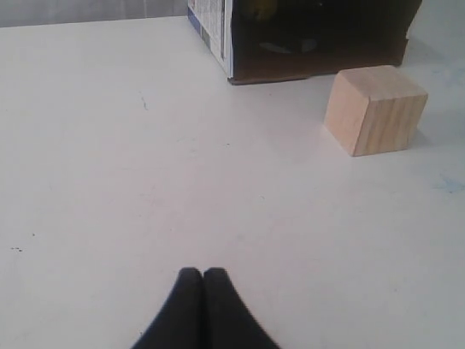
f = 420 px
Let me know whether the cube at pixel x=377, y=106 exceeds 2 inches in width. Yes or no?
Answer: yes
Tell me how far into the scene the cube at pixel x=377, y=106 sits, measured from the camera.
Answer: 42.7 centimeters
